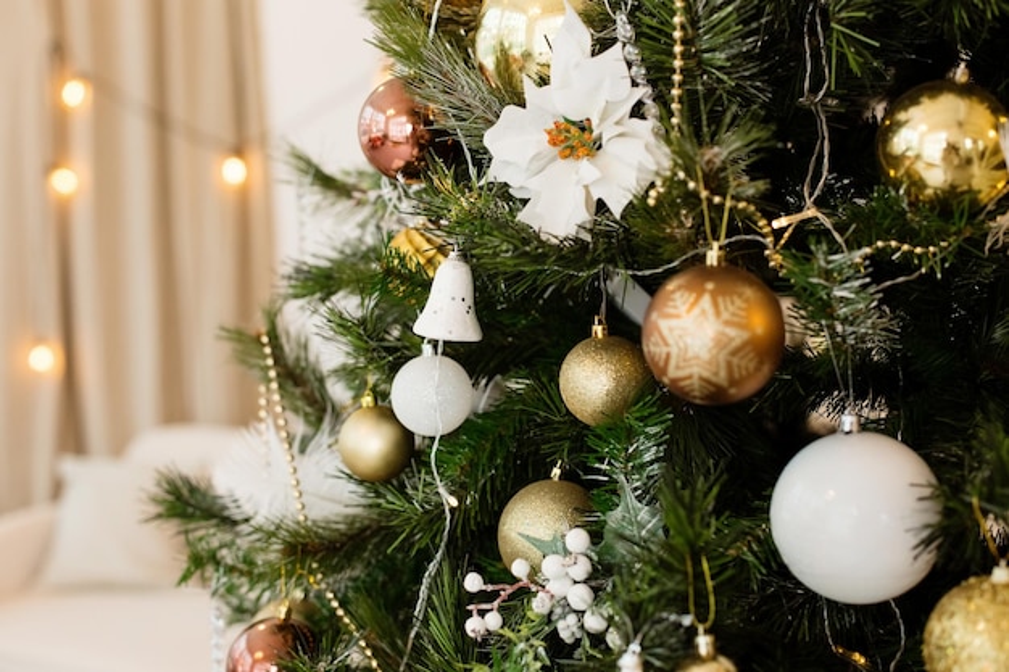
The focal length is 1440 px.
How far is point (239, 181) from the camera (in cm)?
506.6
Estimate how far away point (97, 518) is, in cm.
400.5
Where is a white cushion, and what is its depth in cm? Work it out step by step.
Location: (110, 529)
Endpoints: (76, 456), (136, 587)
Size in the image = √((136 - 76)² + (587 - 456)²) = 144 px
Actual size ≈ 40.0 cm
Depth = focal length × actual size / size in the image = 1440 × 40.0 / 144 = 400.0 cm
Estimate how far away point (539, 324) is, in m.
1.784
